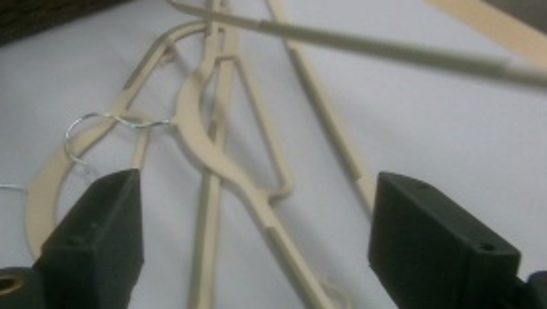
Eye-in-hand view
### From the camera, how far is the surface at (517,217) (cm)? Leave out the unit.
32.3

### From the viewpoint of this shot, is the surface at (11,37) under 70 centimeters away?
Yes.

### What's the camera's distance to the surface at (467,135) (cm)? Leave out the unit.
37.0

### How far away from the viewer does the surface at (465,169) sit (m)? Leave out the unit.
0.346

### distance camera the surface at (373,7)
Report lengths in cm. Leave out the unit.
47.5

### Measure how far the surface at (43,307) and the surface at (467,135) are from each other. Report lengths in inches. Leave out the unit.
14.4

